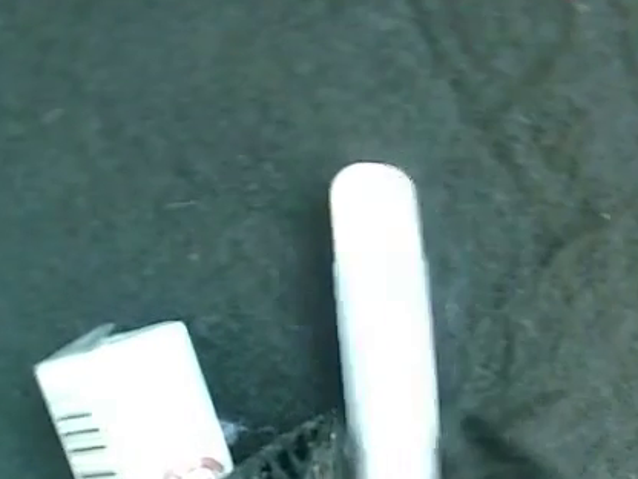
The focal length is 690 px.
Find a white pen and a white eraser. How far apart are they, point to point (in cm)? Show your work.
White pen: pixel (384, 356), depth ≈ 12.9 cm
White eraser: pixel (134, 426), depth ≈ 13.6 cm
Offset across the image ≈ 5.1 cm
Depth offset = 13.6 − 12.9 = 0.7 cm
Total distance = √(offset across the image² + depth offset²) = √(5.1² + 0.7²) = 5.1 cm
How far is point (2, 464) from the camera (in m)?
0.151
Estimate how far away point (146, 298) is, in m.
0.149
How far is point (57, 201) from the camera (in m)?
0.143
